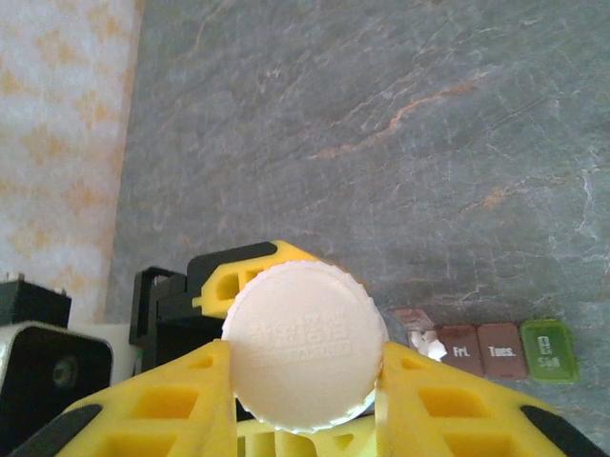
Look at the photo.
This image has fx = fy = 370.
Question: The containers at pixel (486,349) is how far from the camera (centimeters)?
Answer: 27.4 cm

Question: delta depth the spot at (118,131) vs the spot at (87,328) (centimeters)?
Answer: 49.6 cm

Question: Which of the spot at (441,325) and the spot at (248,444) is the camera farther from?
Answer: the spot at (441,325)

